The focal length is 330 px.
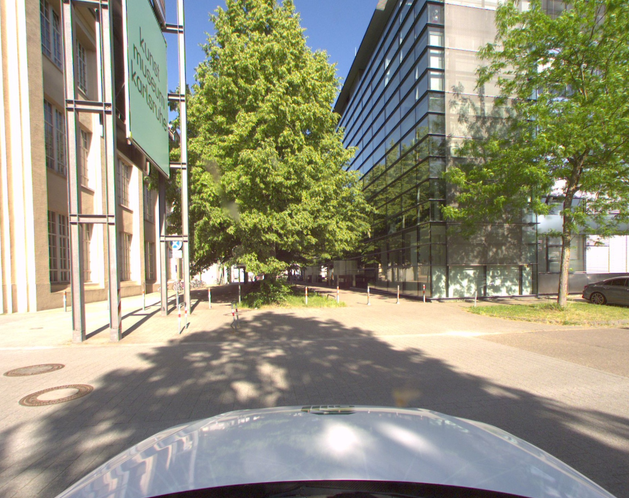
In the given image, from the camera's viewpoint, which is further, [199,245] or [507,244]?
[507,244]

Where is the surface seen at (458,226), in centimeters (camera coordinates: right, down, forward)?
(655, -96, 1478)

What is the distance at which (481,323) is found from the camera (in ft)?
34.8

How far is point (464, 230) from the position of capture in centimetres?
1616

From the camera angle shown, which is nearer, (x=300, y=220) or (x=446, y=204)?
(x=300, y=220)

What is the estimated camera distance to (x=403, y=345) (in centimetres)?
737

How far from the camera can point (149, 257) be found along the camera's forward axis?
1231 inches

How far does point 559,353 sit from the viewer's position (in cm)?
656

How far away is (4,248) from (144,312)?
5988 millimetres

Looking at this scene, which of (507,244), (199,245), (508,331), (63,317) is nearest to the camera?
(508,331)

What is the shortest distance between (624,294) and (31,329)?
876 inches

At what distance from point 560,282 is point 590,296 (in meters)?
4.41

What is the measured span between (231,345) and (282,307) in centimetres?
716

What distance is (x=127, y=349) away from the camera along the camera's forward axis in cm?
741

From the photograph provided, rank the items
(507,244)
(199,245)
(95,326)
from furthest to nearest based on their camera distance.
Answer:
(507,244), (199,245), (95,326)

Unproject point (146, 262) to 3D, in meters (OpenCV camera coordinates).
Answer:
(-15.31, 1.31, 30.33)

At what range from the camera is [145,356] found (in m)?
6.58

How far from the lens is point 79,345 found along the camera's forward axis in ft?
26.2

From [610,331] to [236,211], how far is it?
13.2 m

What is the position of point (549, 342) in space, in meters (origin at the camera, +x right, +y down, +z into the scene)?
(5.78, 2.26, 7.64)

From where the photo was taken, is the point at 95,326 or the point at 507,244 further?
the point at 507,244

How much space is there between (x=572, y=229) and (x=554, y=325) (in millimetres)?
4493

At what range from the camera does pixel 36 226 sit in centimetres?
1458
